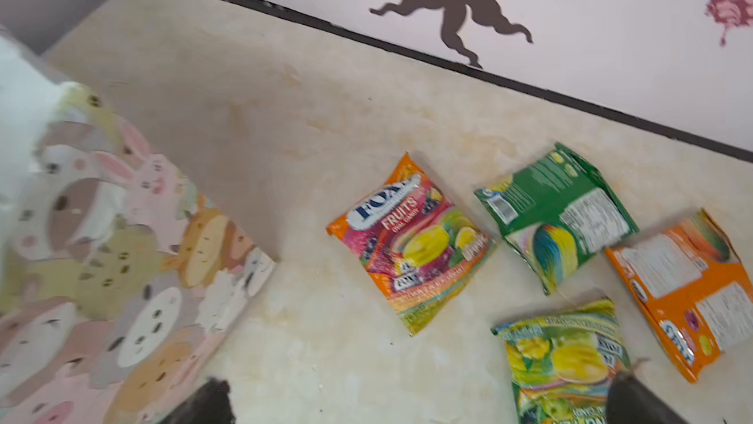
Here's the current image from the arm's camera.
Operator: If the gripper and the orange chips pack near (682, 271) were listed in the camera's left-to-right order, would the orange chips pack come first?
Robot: No
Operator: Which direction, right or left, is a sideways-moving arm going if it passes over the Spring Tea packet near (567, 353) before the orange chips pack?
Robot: Right
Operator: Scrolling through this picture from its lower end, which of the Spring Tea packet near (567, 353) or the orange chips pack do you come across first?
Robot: The Spring Tea packet
